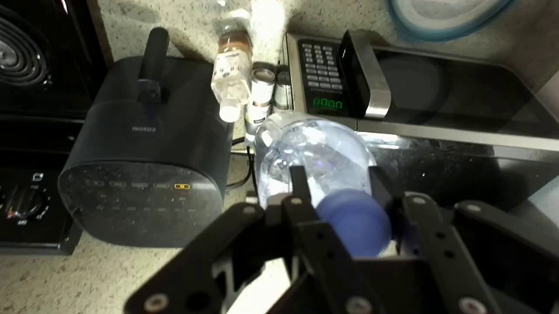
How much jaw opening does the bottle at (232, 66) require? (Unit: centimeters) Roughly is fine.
6
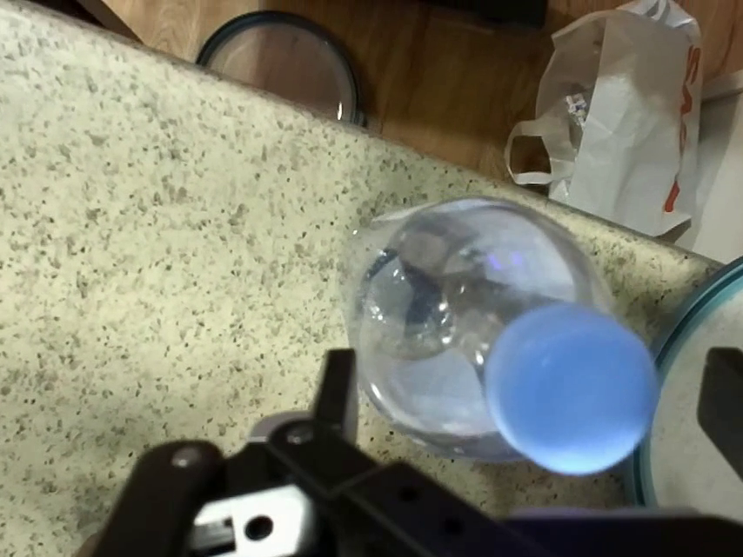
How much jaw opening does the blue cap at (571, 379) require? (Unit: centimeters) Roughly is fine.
3
